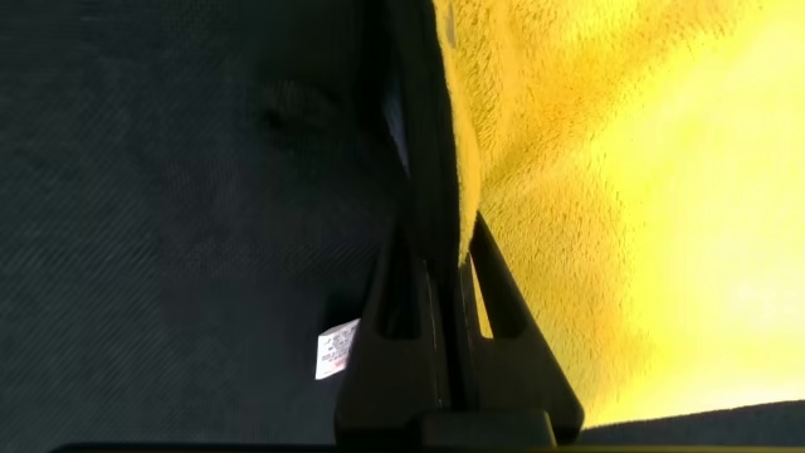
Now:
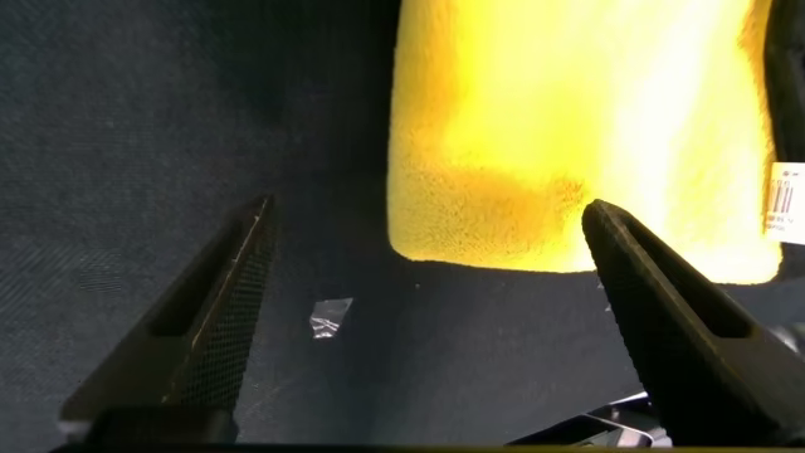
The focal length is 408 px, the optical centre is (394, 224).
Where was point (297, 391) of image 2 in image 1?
out of view
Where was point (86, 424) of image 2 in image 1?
on the gripper
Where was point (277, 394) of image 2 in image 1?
out of view
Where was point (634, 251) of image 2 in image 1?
on the gripper
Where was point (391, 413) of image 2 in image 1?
out of view
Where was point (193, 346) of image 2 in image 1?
on the gripper
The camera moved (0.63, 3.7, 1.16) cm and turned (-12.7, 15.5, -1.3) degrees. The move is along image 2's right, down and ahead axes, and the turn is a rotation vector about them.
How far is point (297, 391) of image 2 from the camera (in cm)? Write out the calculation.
Same point in image 1: out of view, so can't triangulate
Depth by eye ≈ 22.3 cm
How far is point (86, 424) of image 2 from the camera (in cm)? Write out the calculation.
Same point in image 1: it moves with the camera, so can't triangulate
Depth by eye ≈ 5.8 cm
